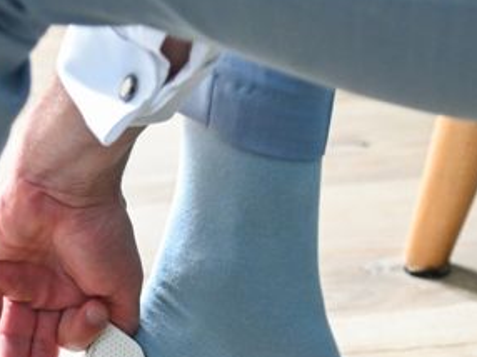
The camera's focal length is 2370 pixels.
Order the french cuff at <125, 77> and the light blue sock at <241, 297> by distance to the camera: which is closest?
The french cuff.
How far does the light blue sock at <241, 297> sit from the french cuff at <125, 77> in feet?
0.8 feet.
